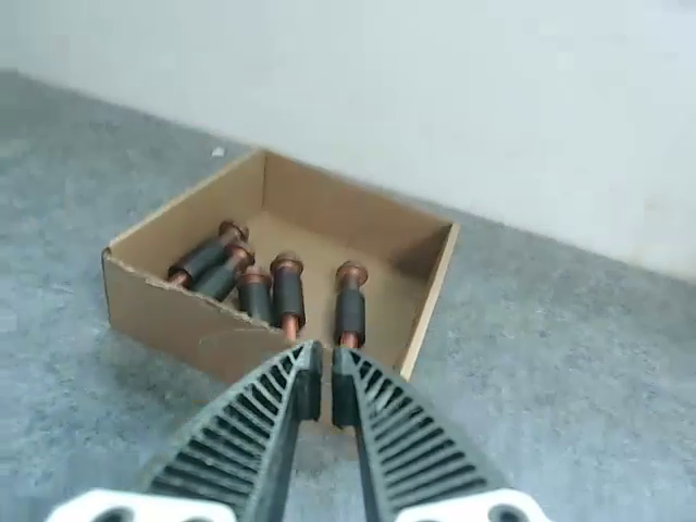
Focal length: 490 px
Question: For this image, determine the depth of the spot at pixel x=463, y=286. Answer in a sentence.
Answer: The spot at pixel x=463, y=286 appears at a camera distance of 37.5 centimeters.

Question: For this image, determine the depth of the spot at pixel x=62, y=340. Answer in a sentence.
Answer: The spot at pixel x=62, y=340 appears at a camera distance of 24.8 centimeters.

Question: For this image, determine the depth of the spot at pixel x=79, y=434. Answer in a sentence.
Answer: The spot at pixel x=79, y=434 appears at a camera distance of 21.3 centimeters.

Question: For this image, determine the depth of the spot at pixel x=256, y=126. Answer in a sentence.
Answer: The spot at pixel x=256, y=126 appears at a camera distance of 46.1 centimeters.

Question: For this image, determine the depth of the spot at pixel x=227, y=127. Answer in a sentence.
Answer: The spot at pixel x=227, y=127 appears at a camera distance of 46.6 centimeters.

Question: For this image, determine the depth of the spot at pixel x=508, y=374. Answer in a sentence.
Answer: The spot at pixel x=508, y=374 appears at a camera distance of 30.9 centimeters.

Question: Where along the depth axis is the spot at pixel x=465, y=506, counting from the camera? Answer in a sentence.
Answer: Relative to the camera, the spot at pixel x=465, y=506 sits at a depth of 7.4 centimeters.

